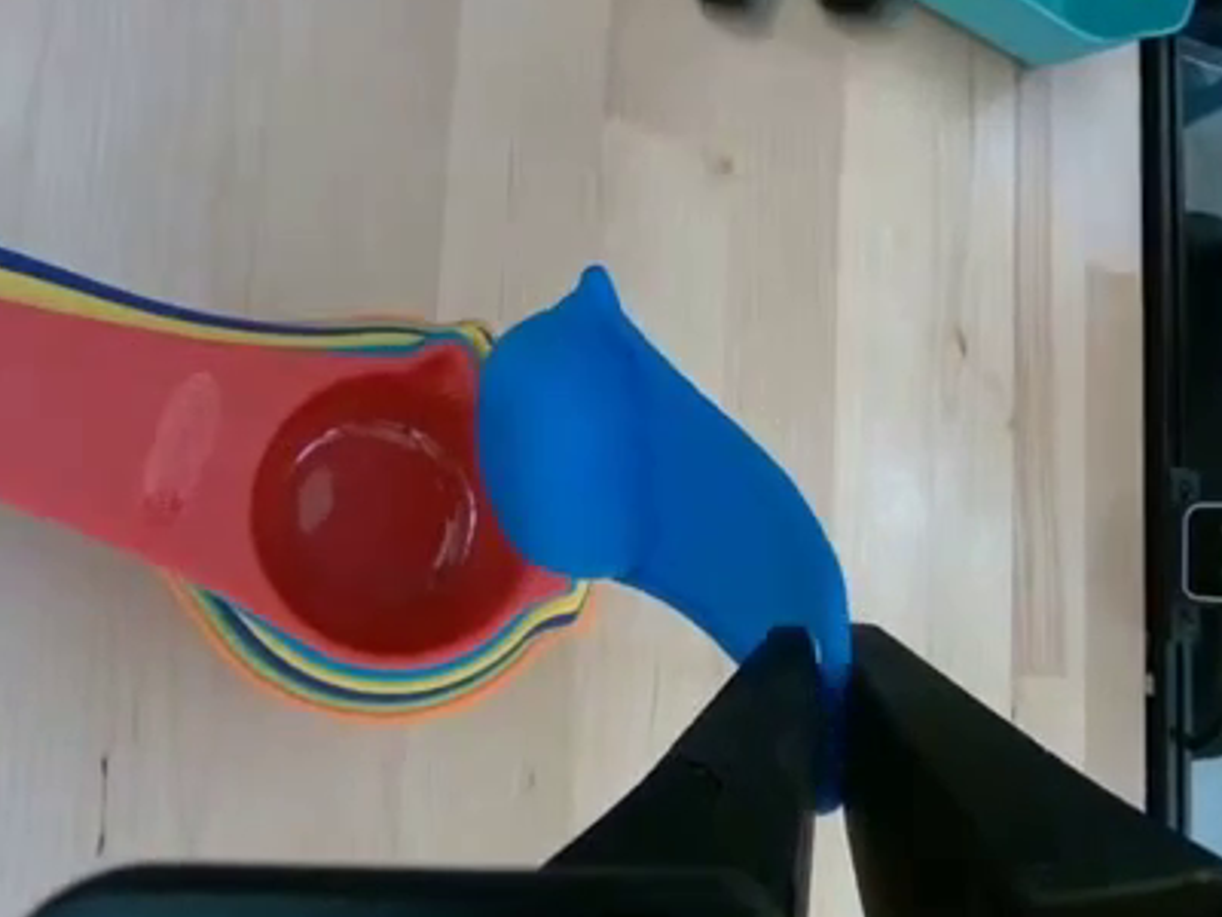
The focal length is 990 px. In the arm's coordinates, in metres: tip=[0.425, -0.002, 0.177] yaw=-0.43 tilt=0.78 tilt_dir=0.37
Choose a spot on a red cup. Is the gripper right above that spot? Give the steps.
Red cup: pixel (365, 511)
Spot straight below the gripper: (466, 666)
Offset right in the image ≈ -0.019 m
Offset up in the image ≈ 0.031 m
Image right, in the arm's axes = (cos(yaw), sin(yaw)) = (cos(-0.43), sin(-0.43)) = (0.909, -0.417)
Image up, in the arm's axes = (-sin(yaw), cos(yaw)) = (0.417, 0.909)
Move = offset right × image right + offset up × image up = -0.019 × (0.909, -0.417) + 0.031 × (0.417, 0.909) = (-0.004, 0.036) m
New position = tip + move = (0.425, -0.002) + (-0.004, 0.036) = (0.421, 0.034) m
Distance to move = √((-0.004)² + 0.036²) = 0.036 m
Lined up (within 0.02 m)? 0.036 ≥ 0.02, so no
